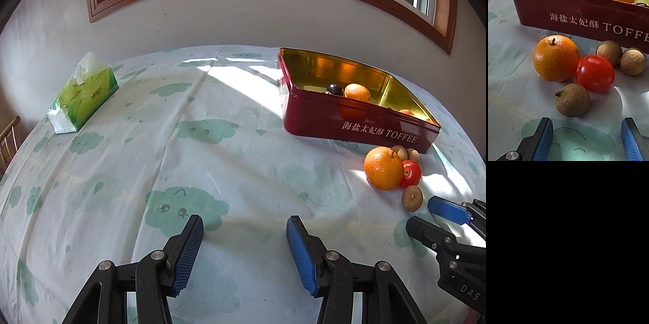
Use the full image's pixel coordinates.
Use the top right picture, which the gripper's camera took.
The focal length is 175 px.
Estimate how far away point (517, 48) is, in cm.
18.3
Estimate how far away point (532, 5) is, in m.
0.179
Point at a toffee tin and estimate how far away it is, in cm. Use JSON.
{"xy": [615, 26], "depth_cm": 16.3}
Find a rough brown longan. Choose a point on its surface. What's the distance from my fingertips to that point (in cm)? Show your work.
Where the fingertips would meet: pixel (587, 125), depth ≈ 12.9 cm
Rough brown longan: pixel (572, 100), depth ≈ 11.8 cm
Forward = object depth - fingertip depth = 11.8 - 12.9 = -1.1 cm
Right of the fingertips ≈ -1.1 cm
Down from the fingertips ≈ -2.1 cm
Distance = √(forward² + right² + down²) = √((-1.1)² + (-1.1)² + (-2.1)²) = 2.6 cm
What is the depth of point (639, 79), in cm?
15.3
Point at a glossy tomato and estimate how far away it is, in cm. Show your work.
Pixel: (595, 73)
Opposite edges: (576, 68), (614, 80)
Size in pixels = √((614 - 576)² + (80 - 68)²) = 40 px
Physical size ≈ 3.0 cm
Distance from the camera = focal length · physical size / size in pixels = 175 · 3.0 / 40 = 13.1 cm
